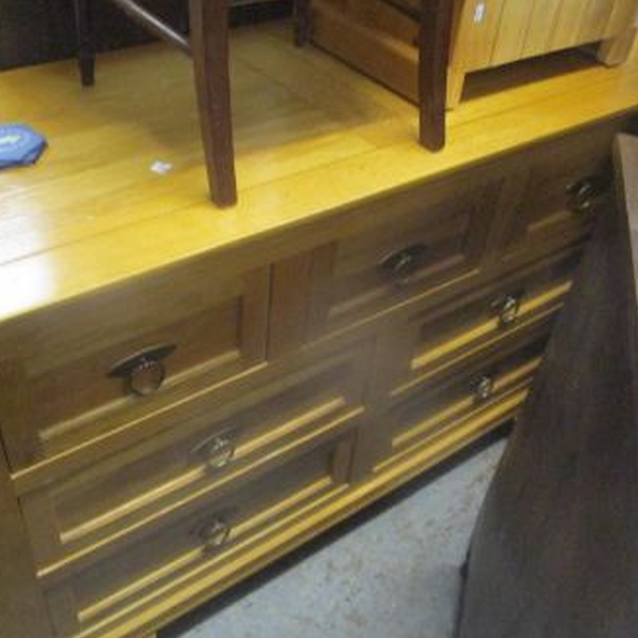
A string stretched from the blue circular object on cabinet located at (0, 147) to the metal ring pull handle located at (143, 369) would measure 1.0 ft.
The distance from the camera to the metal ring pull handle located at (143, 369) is 4.0 ft.
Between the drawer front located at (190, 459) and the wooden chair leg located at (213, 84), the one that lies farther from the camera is the drawer front.
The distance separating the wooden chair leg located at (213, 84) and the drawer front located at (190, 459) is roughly 1.7 ft.
